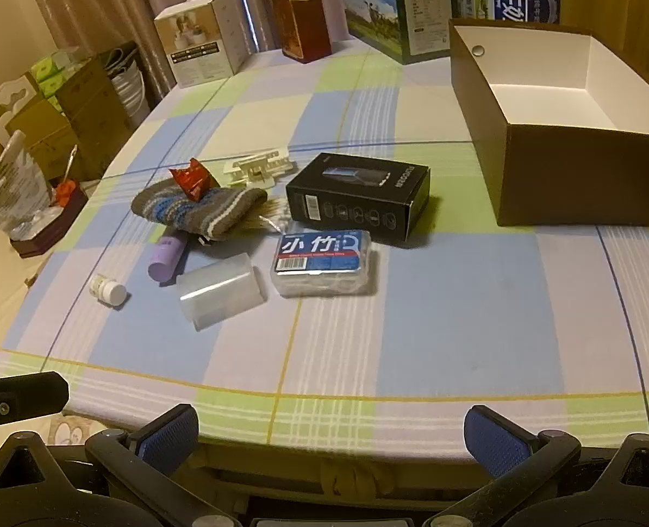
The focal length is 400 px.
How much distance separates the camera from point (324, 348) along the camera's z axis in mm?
325

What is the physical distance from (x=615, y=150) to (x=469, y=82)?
0.209m

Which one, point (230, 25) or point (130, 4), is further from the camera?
point (130, 4)

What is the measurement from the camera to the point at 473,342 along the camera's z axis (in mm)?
302

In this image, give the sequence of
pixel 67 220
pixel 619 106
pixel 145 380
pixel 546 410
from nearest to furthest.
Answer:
pixel 546 410
pixel 145 380
pixel 619 106
pixel 67 220

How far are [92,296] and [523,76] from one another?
27.38 inches

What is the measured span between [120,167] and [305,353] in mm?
522

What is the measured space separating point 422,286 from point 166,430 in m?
0.284

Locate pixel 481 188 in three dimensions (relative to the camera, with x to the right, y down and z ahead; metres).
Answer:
(0.173, -0.087, 0.426)

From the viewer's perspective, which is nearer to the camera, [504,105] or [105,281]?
[105,281]

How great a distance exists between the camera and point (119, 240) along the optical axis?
1.609ft

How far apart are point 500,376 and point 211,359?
0.783 ft

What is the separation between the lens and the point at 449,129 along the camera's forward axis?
0.514 m

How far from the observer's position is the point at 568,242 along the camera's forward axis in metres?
0.350

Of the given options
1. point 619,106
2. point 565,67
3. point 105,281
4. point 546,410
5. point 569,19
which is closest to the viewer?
point 546,410

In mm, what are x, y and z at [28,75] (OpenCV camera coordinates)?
(-1194, -811, 1211)

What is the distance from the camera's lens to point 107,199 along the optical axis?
0.575 metres

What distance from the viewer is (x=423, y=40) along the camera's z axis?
2.134ft

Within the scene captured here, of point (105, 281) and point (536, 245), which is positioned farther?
point (105, 281)

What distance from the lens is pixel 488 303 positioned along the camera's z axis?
323 millimetres

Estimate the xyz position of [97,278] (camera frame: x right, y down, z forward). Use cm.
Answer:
(-25.1, 1.1, 40.4)

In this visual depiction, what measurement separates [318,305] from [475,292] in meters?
0.138

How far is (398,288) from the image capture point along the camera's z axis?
1.157 ft
